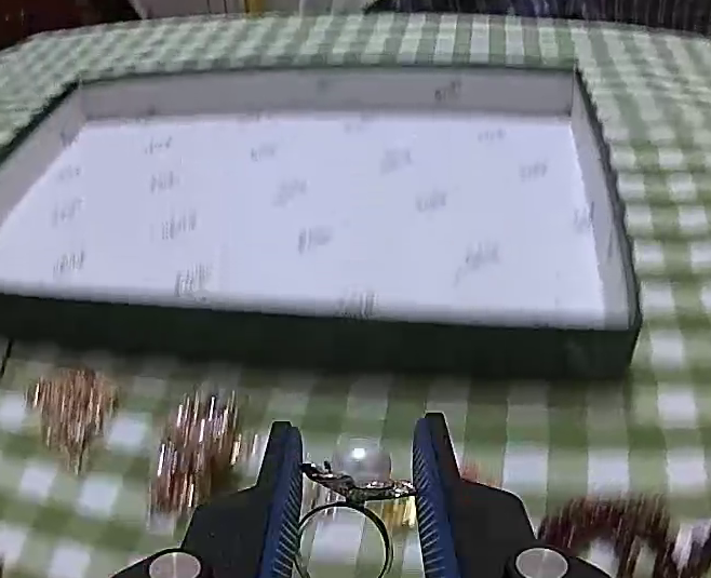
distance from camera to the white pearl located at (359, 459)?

Around 13cm.

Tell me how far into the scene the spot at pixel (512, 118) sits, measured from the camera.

38cm.

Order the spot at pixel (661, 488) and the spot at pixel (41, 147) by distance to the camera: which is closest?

The spot at pixel (661, 488) is nearer.

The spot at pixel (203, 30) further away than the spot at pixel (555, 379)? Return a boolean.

true

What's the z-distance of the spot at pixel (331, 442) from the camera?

It's 23cm away.

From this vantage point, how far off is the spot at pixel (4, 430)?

I'd say 24cm.

